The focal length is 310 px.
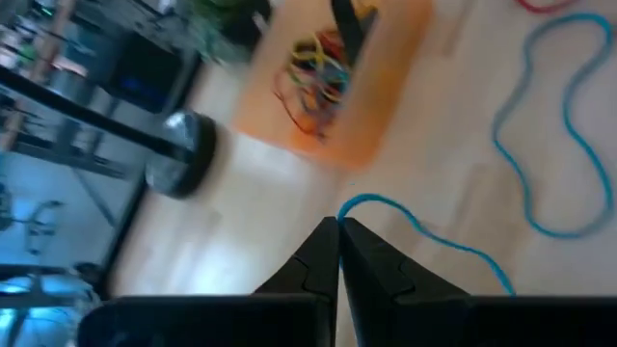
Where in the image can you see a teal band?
(390, 201)

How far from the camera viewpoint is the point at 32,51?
2.347 m

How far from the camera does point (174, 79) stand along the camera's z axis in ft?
8.383

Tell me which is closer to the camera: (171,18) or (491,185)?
(491,185)

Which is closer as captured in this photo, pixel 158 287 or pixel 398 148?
pixel 398 148

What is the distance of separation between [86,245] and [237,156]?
3313 mm

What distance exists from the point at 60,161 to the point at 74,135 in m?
0.242

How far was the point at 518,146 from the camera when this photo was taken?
0.645ft

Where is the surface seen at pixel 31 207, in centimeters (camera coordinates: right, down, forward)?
(-325.7, 36.6, 359.3)

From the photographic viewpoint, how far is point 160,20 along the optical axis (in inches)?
121.23

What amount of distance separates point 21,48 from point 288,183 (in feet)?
10.517

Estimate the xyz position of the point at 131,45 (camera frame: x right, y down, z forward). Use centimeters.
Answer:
(-134.0, -97.4, 230.8)

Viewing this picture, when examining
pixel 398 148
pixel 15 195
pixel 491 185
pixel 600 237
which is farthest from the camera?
pixel 15 195

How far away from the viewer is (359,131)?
23.3 centimetres

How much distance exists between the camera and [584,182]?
6.76 inches

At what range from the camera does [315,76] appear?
289 millimetres

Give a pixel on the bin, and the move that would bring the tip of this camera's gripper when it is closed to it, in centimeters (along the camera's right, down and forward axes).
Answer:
(387, 106), offset (5.2, -7.6, 14.5)

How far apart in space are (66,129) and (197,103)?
107.34 inches

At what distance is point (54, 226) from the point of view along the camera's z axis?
357.4 cm
